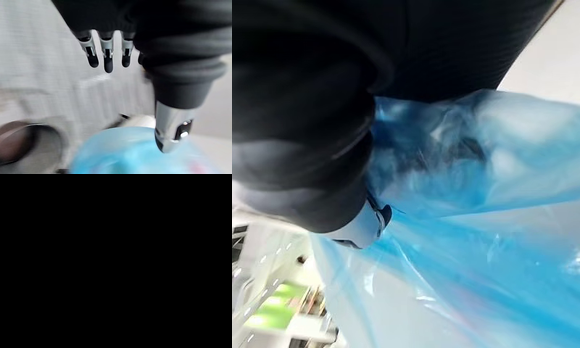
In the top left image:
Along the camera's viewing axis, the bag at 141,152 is 158mm out.
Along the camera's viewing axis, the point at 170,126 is 61mm out.
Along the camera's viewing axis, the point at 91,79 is 825mm out.
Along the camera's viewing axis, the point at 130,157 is 150mm out.
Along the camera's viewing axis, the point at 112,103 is 1023mm out.
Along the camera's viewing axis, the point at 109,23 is 61mm out.
